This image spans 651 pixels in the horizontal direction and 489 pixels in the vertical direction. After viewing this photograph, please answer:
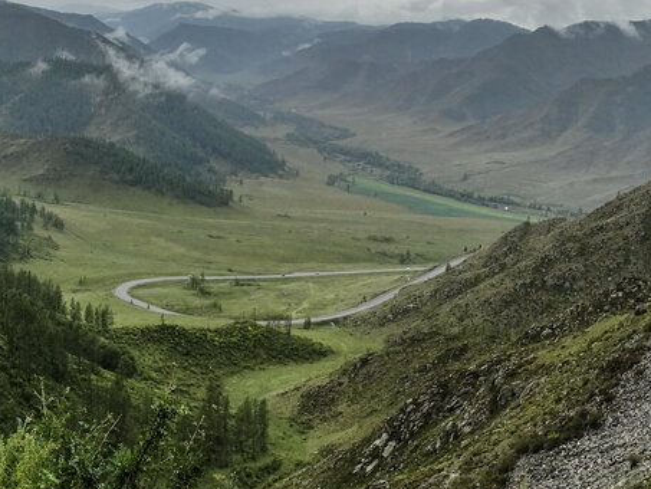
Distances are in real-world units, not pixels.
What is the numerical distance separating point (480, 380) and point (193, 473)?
2452 inches

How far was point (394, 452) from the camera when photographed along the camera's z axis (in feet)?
237

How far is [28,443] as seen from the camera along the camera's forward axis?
12.5 meters

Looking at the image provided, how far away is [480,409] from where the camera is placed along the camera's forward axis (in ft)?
217

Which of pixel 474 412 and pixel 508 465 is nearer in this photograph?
pixel 508 465

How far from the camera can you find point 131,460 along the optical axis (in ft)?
45.4

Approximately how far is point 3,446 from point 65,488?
1537 mm

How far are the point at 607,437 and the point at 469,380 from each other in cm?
3027

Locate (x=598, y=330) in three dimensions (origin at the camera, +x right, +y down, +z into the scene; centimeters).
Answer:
(2373, 740, 7189)

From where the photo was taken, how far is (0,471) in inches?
458

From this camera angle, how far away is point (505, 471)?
48.5 m

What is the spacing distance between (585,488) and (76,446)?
3355cm

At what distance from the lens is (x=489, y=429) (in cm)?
6009

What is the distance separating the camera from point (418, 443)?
68905 millimetres

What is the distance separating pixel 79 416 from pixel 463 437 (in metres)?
48.2

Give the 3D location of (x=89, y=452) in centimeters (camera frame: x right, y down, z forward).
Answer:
(-354, 318, 1417)

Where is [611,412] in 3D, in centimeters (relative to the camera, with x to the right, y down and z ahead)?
(1648, 958, 4784)

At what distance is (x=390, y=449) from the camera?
2892 inches

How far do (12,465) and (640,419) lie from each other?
1561 inches
